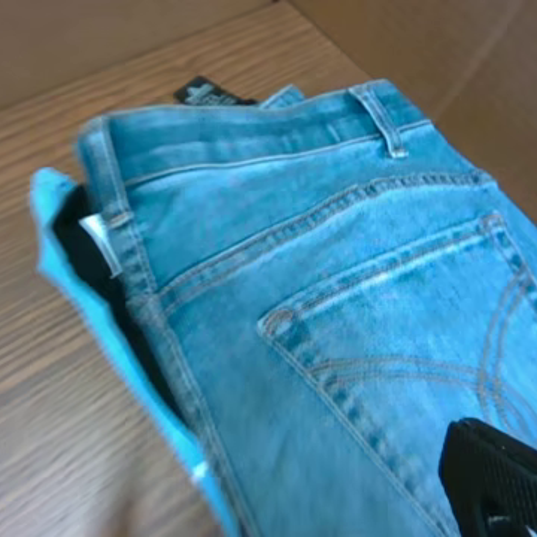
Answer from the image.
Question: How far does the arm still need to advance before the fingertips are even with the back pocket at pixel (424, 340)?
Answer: approximately 10.8 cm

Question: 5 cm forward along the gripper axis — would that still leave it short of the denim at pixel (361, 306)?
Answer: yes

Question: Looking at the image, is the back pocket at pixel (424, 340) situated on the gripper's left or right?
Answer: right

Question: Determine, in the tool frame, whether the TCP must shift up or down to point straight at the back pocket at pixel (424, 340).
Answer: down

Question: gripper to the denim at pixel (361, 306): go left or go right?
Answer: right

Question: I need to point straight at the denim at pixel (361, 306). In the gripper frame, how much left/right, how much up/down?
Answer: right 6.5 cm; down 3.6 cm

